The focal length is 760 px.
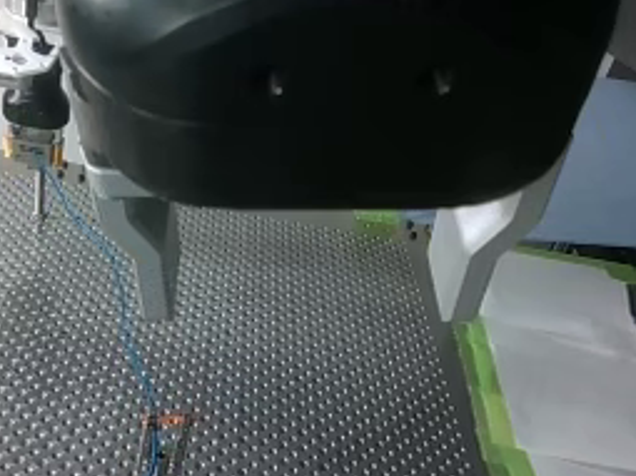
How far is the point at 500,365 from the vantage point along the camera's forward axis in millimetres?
940

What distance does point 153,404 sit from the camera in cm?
74.0

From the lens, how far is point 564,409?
89.9 cm

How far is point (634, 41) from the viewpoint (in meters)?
1.524

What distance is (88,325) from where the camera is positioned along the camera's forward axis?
812mm

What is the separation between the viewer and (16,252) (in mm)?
889

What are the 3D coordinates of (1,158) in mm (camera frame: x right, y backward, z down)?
(-457, -1066, -116)

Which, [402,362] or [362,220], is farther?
[362,220]

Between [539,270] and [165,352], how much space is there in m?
0.612

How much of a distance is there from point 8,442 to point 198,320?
0.267m

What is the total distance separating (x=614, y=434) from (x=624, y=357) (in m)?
0.176

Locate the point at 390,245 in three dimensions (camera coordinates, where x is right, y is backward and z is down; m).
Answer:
(0.104, -1.111, 0.011)

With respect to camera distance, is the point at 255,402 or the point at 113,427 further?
the point at 255,402

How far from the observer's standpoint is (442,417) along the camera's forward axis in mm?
828

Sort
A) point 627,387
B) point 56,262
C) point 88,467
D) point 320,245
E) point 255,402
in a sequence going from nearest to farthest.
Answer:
point 88,467 < point 255,402 < point 56,262 < point 627,387 < point 320,245

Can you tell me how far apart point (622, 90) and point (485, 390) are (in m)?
0.901

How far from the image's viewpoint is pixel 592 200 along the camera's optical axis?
1293 millimetres

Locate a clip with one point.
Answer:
(165, 422)
